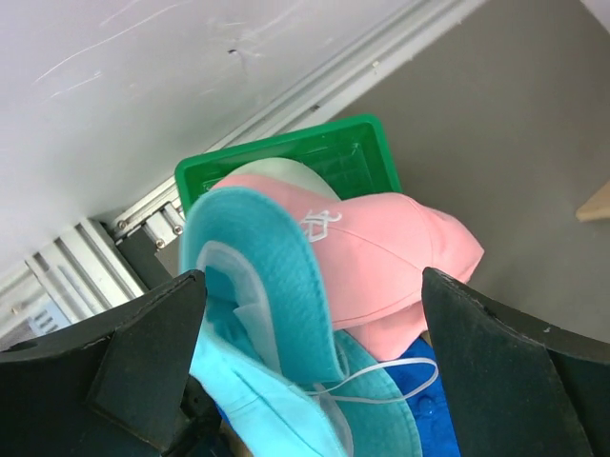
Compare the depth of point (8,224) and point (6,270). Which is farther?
point (6,270)

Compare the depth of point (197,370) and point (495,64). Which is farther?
point (495,64)

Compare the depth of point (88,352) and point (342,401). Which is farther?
point (342,401)

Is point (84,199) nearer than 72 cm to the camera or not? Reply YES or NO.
YES

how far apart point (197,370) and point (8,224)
approximately 28.4 cm

